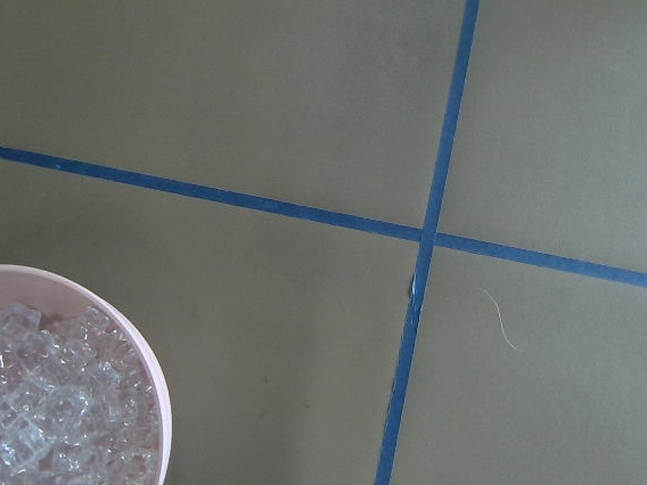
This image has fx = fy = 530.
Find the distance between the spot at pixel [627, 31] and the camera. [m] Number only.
0.412
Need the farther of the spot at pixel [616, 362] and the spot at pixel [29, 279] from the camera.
spot at pixel [616, 362]
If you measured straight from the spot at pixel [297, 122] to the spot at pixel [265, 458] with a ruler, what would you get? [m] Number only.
0.250
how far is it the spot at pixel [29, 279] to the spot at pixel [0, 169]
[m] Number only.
0.146
